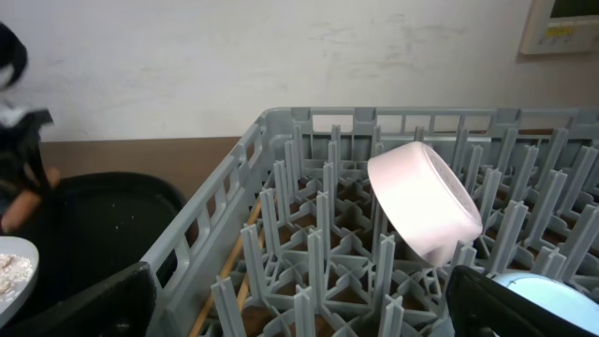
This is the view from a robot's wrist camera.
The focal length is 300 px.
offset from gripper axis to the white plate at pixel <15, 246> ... 33cm to the left and 16cm down
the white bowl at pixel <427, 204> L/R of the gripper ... right
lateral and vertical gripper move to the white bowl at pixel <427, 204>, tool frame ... 10cm to the right and 6cm down
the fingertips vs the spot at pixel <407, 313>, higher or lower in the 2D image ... higher
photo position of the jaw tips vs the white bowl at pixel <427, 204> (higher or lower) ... lower
